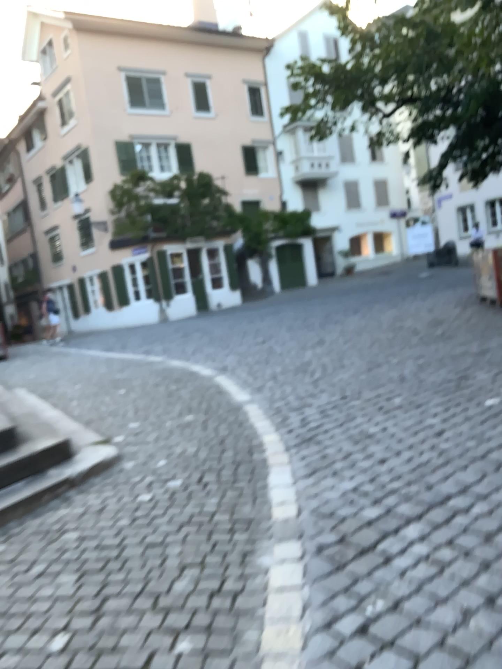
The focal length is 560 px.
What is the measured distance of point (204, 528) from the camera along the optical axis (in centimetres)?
290

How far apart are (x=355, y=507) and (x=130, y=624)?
4.20 ft

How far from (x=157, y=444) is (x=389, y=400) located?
200 centimetres

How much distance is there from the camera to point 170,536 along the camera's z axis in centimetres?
285

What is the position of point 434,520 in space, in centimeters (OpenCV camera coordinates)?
(86, 90, 264)

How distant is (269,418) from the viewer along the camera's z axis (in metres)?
4.89

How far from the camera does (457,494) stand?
2871 mm

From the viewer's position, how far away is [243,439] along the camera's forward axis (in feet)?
14.3

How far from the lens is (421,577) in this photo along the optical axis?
87.0 inches

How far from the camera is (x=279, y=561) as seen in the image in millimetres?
2479

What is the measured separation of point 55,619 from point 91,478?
1.59 metres

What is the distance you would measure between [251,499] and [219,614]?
107 cm

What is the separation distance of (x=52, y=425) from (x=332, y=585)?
9.63ft

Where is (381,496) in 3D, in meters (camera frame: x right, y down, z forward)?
(0.70, 0.90, 2.99)

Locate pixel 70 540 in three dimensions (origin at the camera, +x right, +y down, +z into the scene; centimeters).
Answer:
(-92, 110, 290)

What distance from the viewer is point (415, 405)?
459cm

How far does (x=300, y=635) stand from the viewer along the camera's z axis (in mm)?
1969
